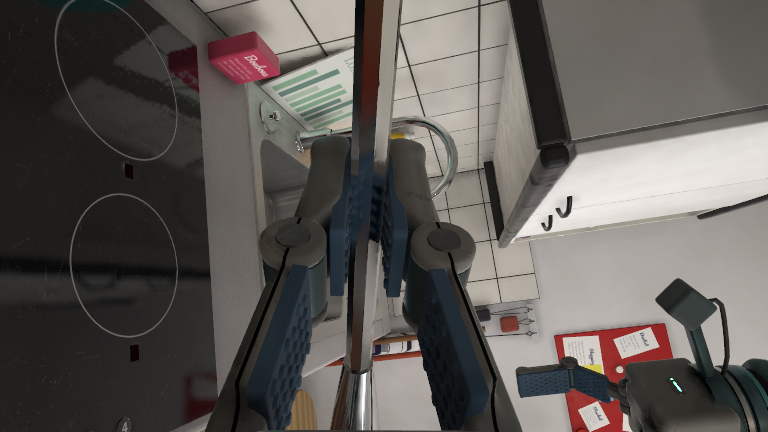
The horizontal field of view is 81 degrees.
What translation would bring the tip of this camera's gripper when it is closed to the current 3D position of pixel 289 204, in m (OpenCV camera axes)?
(-0.261, -0.027, 1.142)

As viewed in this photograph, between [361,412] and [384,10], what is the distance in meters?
0.157

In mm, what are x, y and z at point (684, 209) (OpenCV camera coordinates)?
(885, -19, 1337)

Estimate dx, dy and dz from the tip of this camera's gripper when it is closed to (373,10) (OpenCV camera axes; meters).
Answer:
(0.003, -0.036, -0.044)

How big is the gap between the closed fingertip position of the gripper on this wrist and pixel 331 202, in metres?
0.025

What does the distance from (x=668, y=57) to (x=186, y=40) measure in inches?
25.40

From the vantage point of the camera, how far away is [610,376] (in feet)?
5.571

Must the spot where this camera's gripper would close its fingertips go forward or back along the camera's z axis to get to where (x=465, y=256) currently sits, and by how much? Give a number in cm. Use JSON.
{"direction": "back", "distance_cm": 3.6}

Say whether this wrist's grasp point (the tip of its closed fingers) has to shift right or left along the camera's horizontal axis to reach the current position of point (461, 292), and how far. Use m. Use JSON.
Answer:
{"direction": "right", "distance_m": 0.021}

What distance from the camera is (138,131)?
52.2cm

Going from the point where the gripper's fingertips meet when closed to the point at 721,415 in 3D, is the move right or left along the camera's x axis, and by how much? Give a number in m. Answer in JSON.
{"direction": "right", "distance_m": 0.230}

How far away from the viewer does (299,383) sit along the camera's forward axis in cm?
9.8

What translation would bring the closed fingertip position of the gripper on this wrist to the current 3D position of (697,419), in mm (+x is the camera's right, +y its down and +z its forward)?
(215, 142, 168)

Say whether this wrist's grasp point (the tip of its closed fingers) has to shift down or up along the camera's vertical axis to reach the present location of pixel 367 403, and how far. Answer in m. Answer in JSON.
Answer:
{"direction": "down", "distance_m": 0.083}

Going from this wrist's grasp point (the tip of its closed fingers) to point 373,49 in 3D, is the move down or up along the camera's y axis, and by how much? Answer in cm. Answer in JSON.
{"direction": "up", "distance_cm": 3.0}

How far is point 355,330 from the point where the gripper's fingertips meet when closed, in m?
0.052

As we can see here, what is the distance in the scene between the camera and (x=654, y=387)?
338 millimetres

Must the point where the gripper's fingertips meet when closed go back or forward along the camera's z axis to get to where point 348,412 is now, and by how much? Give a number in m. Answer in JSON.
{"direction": "forward", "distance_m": 0.052}

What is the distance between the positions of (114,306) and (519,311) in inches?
63.31

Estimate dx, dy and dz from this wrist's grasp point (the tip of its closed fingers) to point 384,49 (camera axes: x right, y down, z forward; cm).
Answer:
(0.5, -3.0, -3.9)
